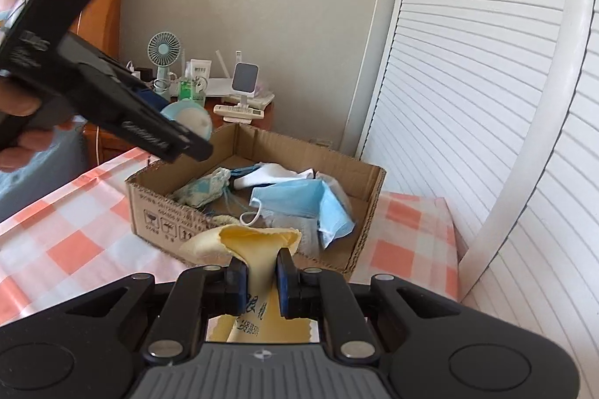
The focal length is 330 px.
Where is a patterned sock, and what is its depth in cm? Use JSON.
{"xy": [204, 187], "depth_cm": 40.9}
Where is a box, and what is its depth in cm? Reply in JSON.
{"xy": [160, 216], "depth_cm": 33.3}
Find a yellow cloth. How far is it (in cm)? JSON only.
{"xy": [261, 242], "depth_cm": 13.8}
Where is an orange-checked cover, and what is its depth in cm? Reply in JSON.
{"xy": [55, 229], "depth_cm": 35.8}
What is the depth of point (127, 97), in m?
0.18
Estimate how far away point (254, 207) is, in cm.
42.5
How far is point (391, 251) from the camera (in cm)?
40.9
